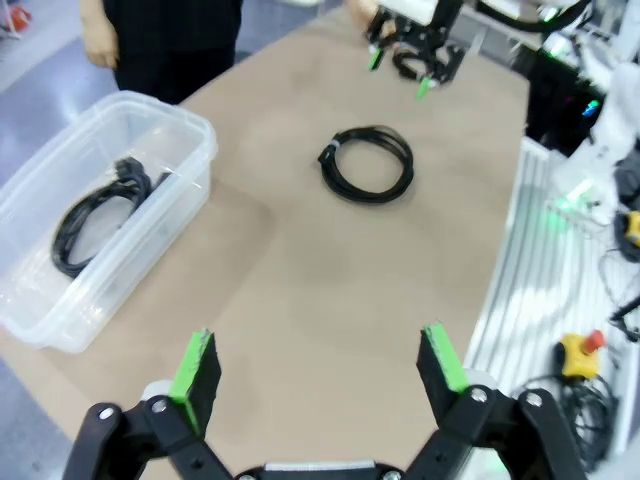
additional distance the spot at pixel (578, 37) beyond the spot at pixel (320, 77) - 0.823 m.
far object the spot at pixel (582, 451) vs the spot at pixel (109, 359) - The spot at pixel (582, 451).
the spot at pixel (210, 440) depth - 0.334 m.
farther item, the spot at pixel (402, 193) vs the spot at pixel (97, 387) - The spot at pixel (402, 193).
